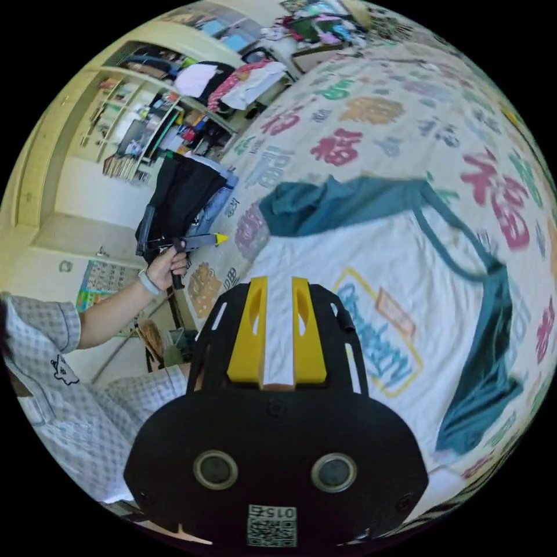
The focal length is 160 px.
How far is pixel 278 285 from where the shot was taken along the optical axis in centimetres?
29.8

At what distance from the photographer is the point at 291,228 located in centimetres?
28.9

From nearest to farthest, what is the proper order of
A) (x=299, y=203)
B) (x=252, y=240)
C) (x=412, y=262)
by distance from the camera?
(x=412, y=262)
(x=299, y=203)
(x=252, y=240)

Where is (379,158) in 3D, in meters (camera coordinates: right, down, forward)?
(0.179, -0.217, 0.206)

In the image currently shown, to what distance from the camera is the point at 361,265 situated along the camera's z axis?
21.8cm

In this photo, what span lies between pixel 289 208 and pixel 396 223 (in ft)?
0.608

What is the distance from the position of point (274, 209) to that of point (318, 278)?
0.164 metres

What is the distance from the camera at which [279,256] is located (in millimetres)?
305

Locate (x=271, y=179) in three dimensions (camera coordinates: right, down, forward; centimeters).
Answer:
(-1.5, -24.3, 34.7)

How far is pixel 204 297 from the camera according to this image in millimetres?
443

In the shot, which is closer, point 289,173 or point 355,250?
point 355,250

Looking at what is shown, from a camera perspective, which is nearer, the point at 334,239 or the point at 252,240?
the point at 334,239

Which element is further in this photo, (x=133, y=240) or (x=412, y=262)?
(x=133, y=240)

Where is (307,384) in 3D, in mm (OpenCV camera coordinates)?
(12, 41, 57)

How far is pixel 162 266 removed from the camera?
0.312 metres

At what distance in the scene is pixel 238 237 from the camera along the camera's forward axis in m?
0.384

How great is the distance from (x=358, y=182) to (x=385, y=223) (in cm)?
9.0

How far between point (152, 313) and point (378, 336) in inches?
66.46

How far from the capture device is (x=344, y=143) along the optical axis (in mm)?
246

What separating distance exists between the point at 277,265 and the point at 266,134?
43.4 cm

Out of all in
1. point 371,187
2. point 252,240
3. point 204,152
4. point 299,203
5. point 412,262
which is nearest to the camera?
point 412,262

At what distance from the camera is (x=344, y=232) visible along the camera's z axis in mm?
237

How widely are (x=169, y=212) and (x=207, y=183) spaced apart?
0.121 m
